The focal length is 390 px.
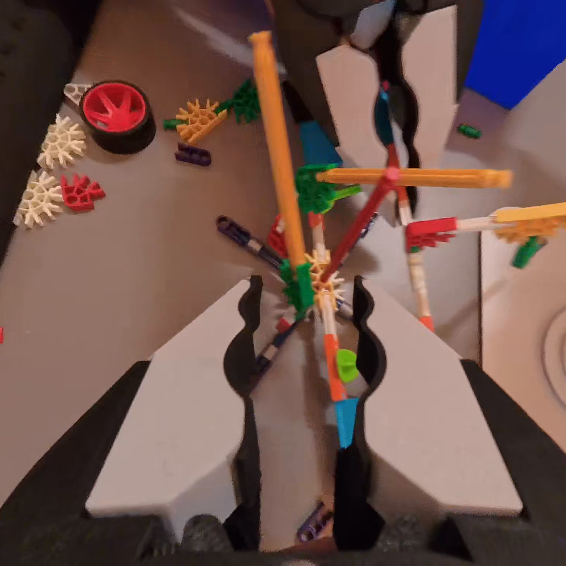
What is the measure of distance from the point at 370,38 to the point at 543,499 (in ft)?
0.705

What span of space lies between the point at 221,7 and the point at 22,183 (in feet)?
0.675

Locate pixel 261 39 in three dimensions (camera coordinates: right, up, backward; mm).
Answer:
(-6, 79, -137)

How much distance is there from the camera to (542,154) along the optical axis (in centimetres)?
31.3

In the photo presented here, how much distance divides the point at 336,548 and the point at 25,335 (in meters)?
0.219

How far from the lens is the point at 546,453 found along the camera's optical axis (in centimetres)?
6.5

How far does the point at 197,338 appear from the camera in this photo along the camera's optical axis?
0.100m

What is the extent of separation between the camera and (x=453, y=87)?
0.193 m

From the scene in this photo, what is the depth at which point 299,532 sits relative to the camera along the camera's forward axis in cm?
20.5

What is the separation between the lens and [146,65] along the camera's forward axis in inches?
12.05

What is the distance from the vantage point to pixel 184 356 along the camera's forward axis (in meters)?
0.094

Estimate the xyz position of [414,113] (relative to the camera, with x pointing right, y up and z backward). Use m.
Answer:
(0.068, 0.085, -0.204)

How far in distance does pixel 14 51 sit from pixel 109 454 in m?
0.300

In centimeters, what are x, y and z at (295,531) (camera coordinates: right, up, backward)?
(0.7, -14.3, -20.8)

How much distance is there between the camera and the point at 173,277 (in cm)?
25.4

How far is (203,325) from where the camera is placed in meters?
0.105
